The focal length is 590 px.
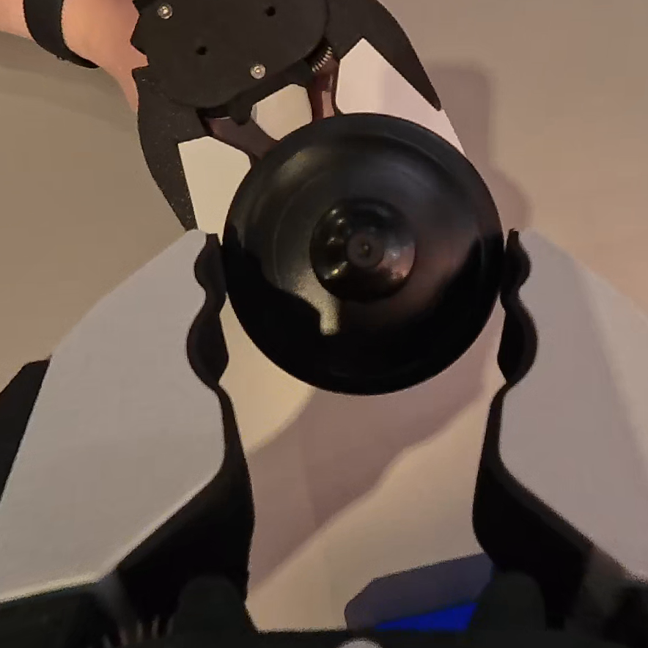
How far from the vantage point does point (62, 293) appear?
36.5cm

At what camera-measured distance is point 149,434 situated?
82mm

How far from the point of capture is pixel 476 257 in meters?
0.124

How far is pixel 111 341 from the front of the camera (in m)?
0.098

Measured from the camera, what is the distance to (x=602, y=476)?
72mm

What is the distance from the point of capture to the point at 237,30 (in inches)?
8.52

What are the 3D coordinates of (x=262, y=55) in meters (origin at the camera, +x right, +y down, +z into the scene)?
(-0.023, -0.103, 0.217)

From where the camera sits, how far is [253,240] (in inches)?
5.07

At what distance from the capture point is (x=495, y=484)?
73 mm

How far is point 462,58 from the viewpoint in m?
0.325
